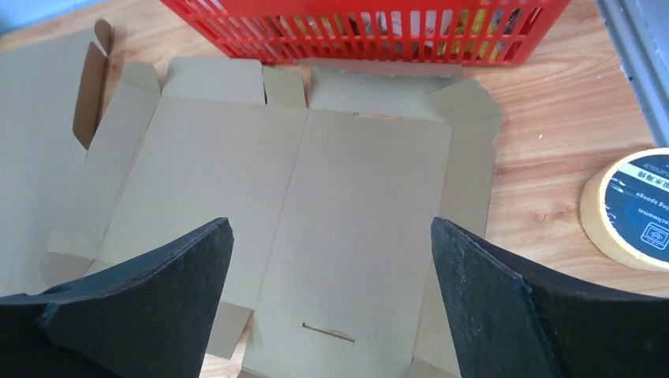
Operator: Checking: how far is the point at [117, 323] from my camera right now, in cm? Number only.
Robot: 7.2
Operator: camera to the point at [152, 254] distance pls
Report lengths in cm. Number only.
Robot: 10.1
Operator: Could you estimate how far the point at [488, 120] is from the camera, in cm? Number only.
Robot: 34.6
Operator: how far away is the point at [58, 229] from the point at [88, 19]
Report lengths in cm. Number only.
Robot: 40.0
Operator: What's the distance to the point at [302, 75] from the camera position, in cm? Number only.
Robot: 42.9
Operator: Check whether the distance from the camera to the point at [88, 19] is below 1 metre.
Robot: Yes.
